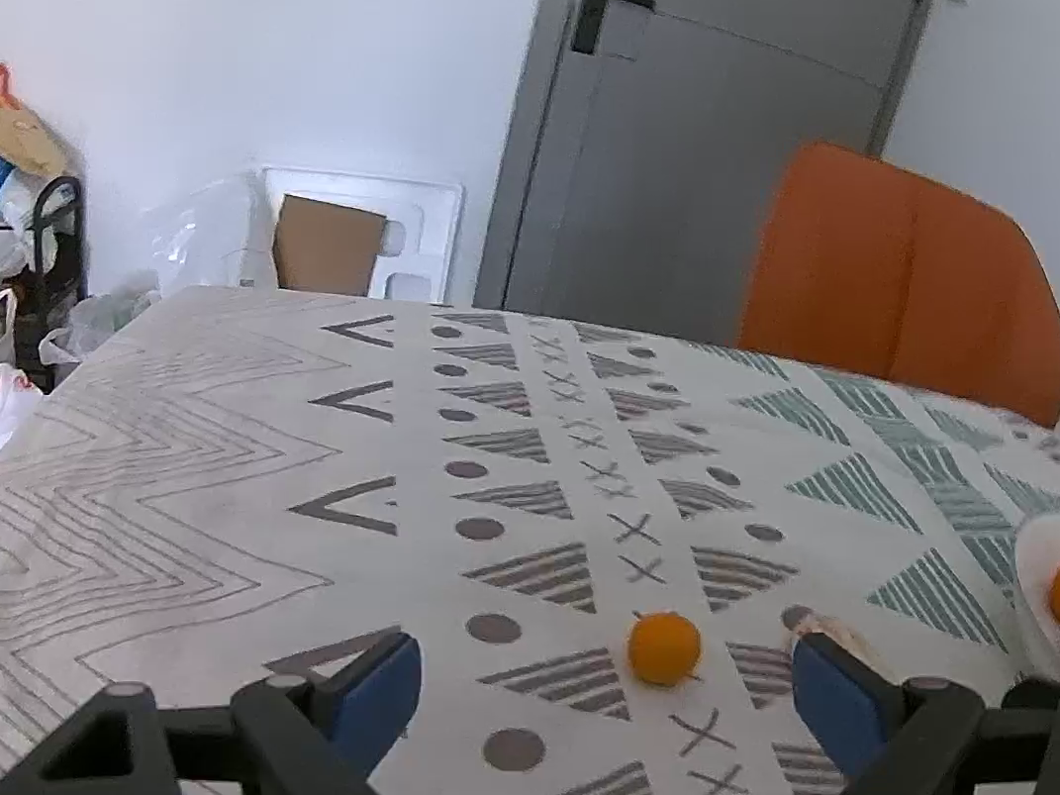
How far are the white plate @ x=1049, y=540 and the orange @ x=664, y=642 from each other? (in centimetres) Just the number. 23.7
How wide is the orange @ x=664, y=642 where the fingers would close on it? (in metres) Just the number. 0.025
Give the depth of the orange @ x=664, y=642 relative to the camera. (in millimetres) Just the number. 242
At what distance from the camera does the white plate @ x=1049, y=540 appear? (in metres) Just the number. 0.341
